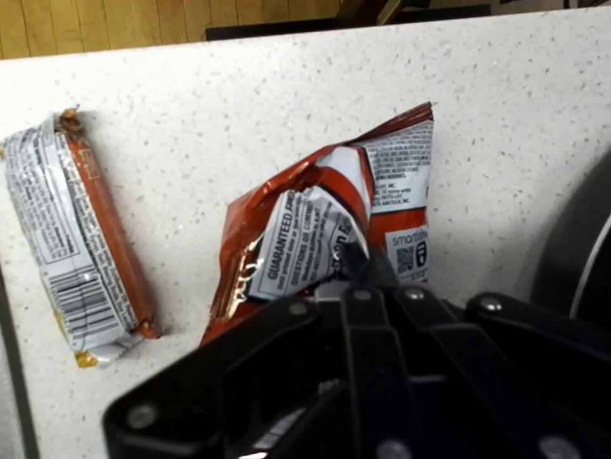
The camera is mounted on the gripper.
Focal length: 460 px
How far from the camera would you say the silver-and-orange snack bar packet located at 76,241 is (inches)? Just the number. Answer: 8.3
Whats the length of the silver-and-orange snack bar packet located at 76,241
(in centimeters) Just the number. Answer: 11.6
